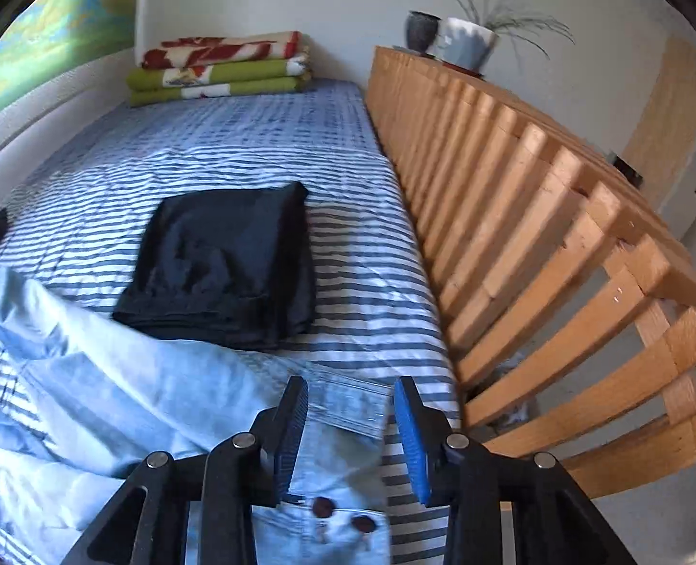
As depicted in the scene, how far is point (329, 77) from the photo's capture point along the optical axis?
1364 millimetres

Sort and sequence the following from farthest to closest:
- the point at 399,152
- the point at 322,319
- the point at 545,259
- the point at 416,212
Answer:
the point at 399,152
the point at 416,212
the point at 322,319
the point at 545,259

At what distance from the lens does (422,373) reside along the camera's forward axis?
1.013ft

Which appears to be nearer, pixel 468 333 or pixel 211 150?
pixel 468 333

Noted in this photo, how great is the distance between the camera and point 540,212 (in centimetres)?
21.1

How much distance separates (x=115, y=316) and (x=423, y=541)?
395 millimetres

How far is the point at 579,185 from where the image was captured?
173 mm

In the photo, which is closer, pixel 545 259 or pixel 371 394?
pixel 545 259

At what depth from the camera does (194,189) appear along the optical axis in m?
0.484

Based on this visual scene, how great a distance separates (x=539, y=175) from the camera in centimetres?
21.7

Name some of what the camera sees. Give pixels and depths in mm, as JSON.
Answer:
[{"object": "striped bed", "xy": [261, 134], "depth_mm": 713}, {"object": "light blue jeans", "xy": [124, 408], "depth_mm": 205}]

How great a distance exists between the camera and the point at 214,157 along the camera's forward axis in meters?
0.573

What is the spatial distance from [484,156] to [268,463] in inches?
13.68

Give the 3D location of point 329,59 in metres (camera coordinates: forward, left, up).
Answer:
(1.283, 0.104, 1.209)

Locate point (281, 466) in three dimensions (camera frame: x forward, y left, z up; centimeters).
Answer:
(6.6, 1.8, -4.7)

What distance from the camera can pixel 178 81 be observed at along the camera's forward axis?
3.070 feet

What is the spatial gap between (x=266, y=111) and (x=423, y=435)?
1050 millimetres

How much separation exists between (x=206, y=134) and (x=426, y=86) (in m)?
0.593
